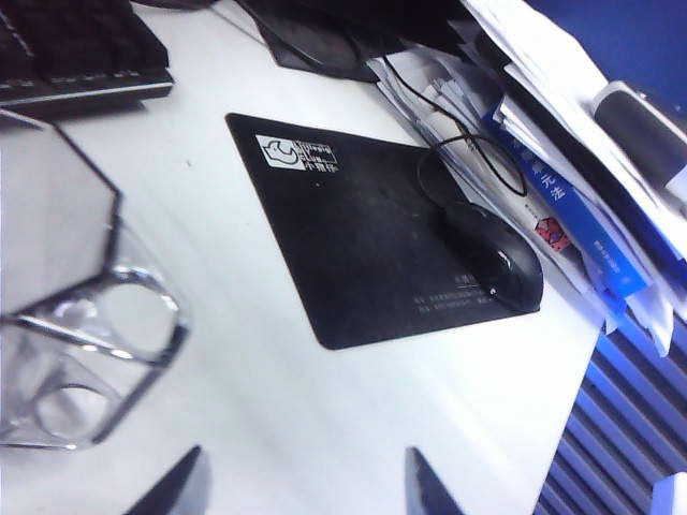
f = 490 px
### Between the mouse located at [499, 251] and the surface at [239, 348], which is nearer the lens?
the surface at [239, 348]

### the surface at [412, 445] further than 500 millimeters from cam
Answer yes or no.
no

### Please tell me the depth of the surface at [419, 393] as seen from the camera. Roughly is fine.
304 millimeters

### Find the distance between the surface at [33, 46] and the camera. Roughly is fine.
251 millimeters

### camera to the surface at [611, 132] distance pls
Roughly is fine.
474 millimeters

